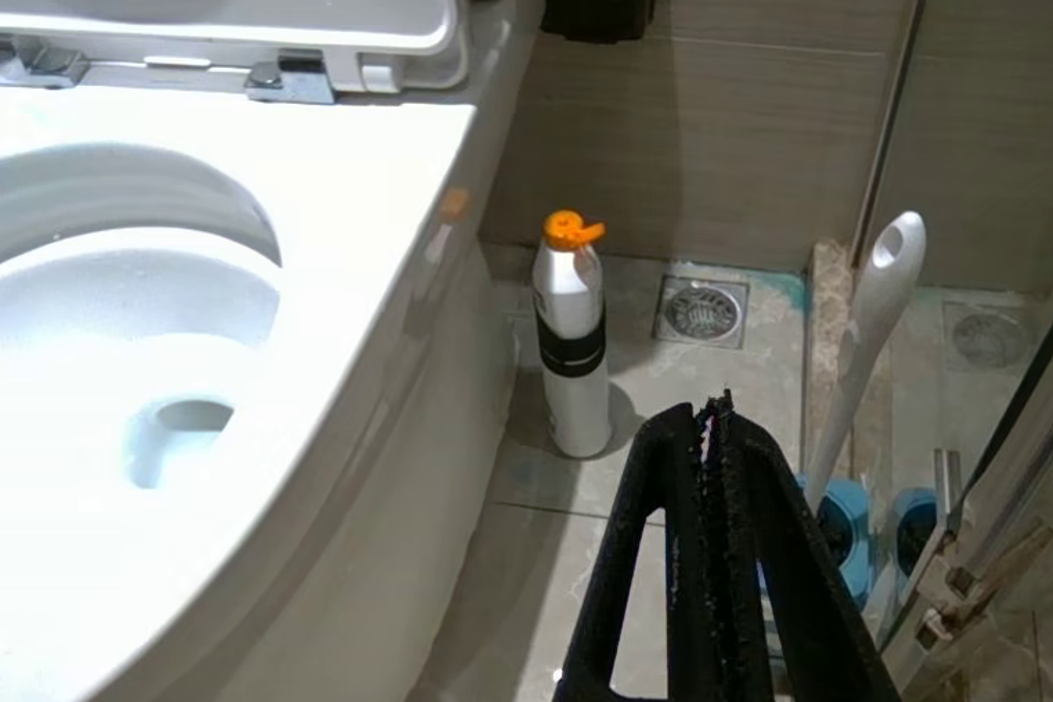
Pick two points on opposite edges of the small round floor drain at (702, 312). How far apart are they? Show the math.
True size ≈ 8.1 cm
Edge pixels: (664, 306), (738, 319)
Size in the image = sqrt((738 - 664)^2 + (319 - 306)^2) = 75 px
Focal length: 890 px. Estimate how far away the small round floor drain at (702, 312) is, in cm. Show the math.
Distance = focal length * true size / size in the image = 890 * 8.1 / 75 = 96.1 cm
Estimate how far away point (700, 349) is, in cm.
93.9
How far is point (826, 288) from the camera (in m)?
0.925
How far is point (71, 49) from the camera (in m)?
0.542
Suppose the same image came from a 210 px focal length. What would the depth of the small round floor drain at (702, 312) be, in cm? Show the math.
Distance = focal length * true size / size in the image = 210 * 8.1 / 75 = 22.7 cm
